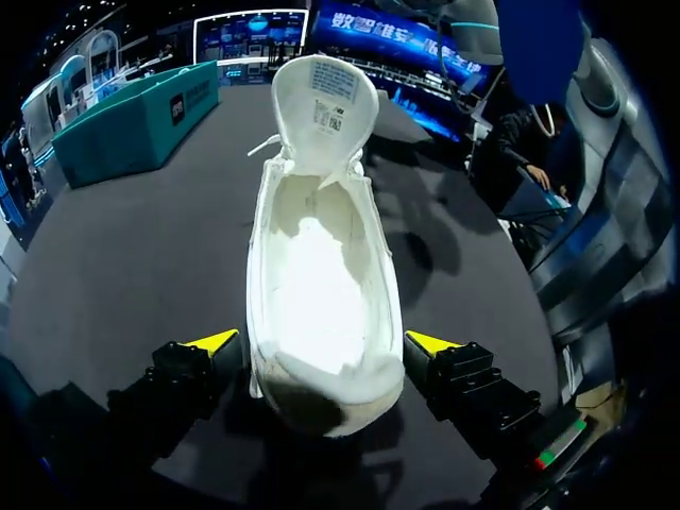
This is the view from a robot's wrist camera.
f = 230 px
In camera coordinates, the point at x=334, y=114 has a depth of 130 mm.
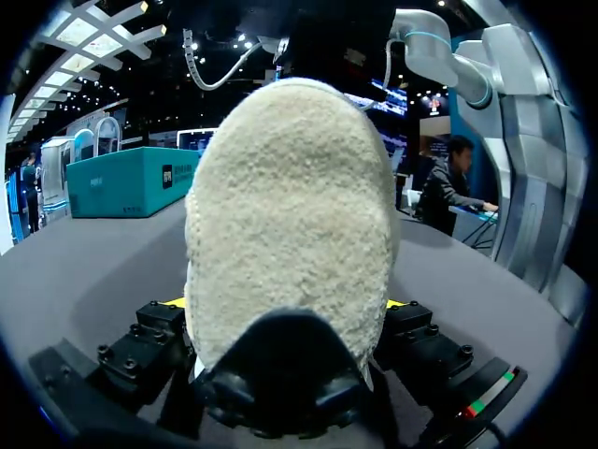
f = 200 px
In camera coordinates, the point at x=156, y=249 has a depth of 206 mm.
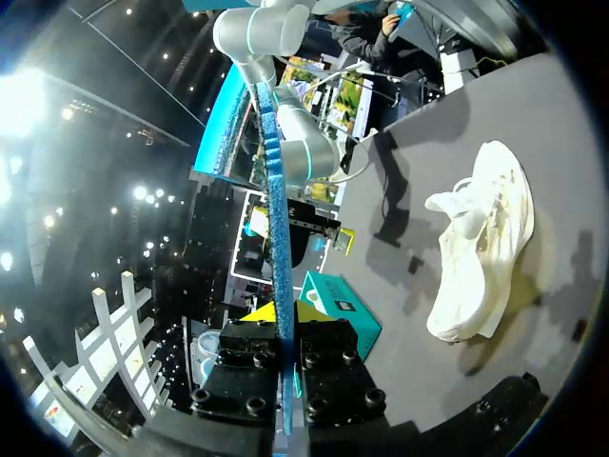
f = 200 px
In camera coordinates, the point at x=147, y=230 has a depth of 4293 mm.
